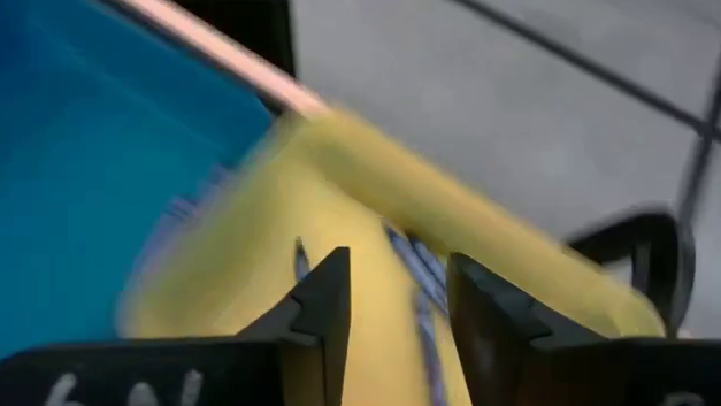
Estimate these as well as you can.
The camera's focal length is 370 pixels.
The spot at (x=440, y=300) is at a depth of 8 inches.
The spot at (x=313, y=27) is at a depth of 53 inches.
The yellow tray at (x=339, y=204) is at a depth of 9 inches.
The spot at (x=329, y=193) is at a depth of 9 inches.
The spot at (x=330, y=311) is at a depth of 3 inches.
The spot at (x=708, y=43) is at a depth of 61 inches.
